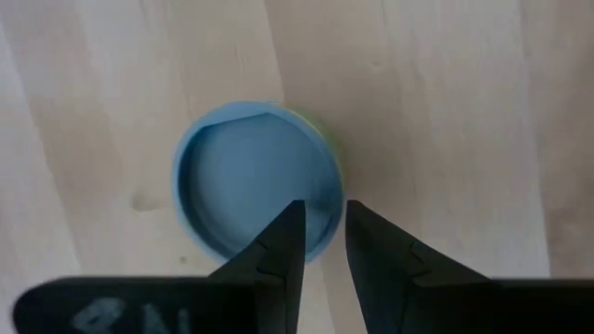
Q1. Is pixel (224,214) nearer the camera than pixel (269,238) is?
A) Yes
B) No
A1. B

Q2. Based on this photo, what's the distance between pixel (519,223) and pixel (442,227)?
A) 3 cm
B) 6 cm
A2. A

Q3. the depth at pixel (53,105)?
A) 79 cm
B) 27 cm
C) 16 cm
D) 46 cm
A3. C

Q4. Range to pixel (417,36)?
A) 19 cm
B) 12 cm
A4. B

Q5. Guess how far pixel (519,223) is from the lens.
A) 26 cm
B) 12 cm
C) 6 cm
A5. B

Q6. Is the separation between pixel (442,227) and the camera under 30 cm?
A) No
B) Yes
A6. B

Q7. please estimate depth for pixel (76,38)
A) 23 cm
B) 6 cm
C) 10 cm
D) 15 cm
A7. D

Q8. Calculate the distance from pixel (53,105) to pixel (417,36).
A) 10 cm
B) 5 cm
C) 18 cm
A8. C

